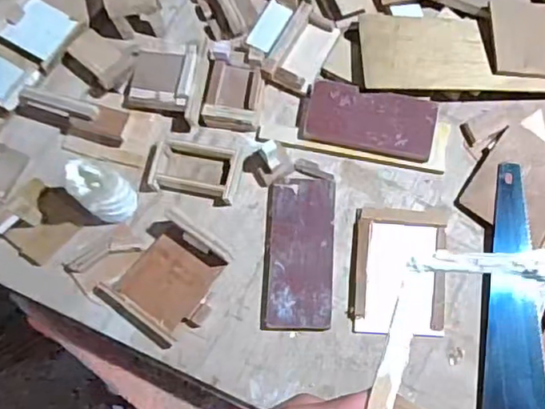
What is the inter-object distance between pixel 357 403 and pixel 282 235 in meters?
0.59

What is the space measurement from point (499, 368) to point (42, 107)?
2.515 feet

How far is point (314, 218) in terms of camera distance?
842mm

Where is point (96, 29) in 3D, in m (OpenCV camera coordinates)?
(-0.250, -0.256, 0.980)

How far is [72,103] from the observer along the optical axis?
95.0cm

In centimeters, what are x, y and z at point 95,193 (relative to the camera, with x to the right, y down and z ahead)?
(-21.9, -0.9, 81.8)

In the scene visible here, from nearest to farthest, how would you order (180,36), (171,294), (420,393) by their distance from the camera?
1. (420,393)
2. (171,294)
3. (180,36)

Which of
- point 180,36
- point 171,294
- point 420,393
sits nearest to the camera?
point 420,393

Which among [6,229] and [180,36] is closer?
[6,229]

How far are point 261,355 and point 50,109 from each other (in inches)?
18.79

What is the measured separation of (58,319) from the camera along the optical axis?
929 millimetres

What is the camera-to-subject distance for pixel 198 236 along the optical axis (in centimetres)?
83.0

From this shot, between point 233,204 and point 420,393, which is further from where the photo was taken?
point 233,204

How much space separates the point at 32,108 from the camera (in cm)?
95.1

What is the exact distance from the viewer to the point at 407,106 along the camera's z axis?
864 millimetres

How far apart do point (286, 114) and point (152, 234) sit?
269 mm

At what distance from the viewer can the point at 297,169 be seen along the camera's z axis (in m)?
0.88

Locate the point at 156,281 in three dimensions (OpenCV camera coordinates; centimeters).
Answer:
(-15.5, 11.2, 84.8)

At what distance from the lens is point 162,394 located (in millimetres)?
897

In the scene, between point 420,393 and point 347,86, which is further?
point 347,86

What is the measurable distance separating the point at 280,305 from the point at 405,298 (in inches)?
7.06

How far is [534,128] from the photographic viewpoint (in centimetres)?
83.9

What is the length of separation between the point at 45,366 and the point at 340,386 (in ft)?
3.59
